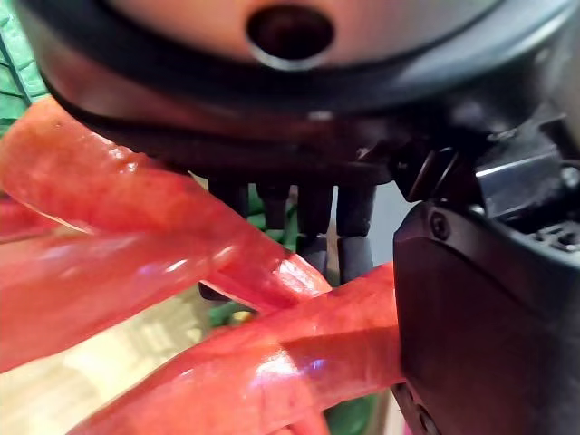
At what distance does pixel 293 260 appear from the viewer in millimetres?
102

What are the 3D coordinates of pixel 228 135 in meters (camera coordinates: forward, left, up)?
(0.057, 0.015, 0.020)

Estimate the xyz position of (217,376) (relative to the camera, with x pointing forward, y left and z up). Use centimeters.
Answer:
(7.0, 2.2, -3.8)

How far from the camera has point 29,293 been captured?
7.0 cm

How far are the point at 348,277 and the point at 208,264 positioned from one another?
6.2cm

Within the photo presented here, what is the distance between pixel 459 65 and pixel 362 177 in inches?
1.63

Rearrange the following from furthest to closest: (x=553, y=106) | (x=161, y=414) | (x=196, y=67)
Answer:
(x=553, y=106)
(x=161, y=414)
(x=196, y=67)

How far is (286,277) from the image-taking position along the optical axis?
9.8 cm

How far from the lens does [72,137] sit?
0.287 ft

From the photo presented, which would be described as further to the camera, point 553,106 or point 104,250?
point 553,106

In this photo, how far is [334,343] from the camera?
0.253ft

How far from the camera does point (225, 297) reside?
0.100m

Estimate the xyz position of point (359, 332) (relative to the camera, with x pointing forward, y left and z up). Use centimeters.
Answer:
(7.9, -1.7, -2.9)

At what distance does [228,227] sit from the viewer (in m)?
0.094

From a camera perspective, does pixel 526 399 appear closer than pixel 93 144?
Yes

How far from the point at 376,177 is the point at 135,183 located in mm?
75

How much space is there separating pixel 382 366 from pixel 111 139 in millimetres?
91

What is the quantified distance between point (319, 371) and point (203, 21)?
0.079 m

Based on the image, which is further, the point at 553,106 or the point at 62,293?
the point at 553,106

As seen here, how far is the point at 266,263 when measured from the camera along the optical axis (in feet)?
0.320

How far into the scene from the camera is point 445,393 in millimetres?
64

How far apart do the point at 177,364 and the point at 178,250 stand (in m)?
0.033

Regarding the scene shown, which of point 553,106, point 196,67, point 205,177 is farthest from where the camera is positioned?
point 553,106
